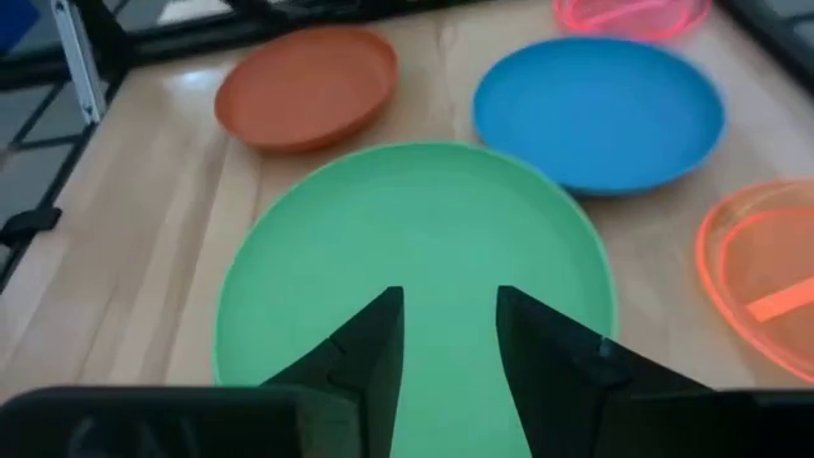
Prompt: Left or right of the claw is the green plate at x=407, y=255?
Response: left

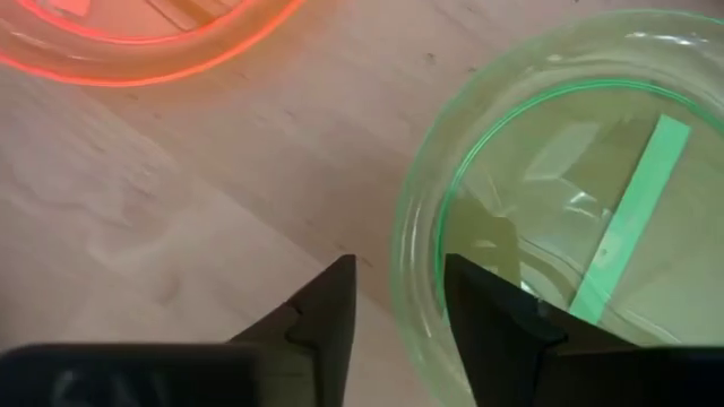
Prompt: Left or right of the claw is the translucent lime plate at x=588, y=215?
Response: right

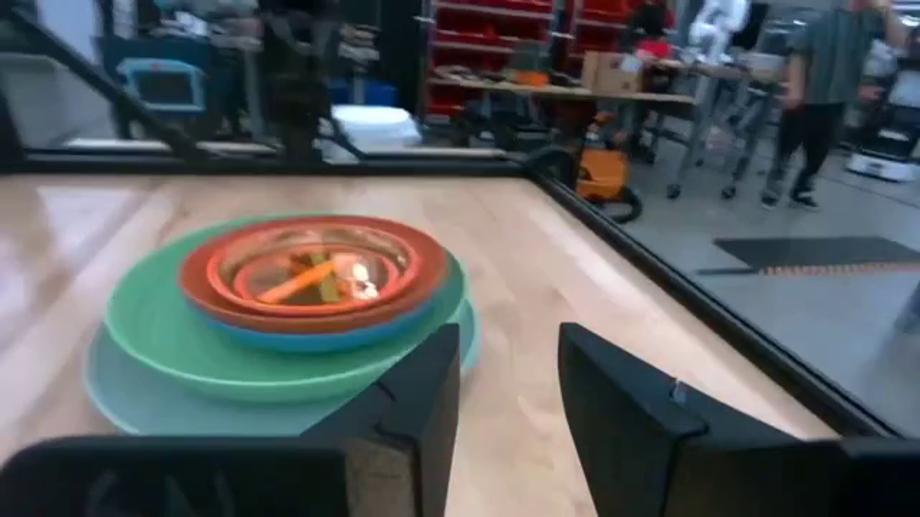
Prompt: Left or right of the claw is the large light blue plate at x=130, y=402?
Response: left

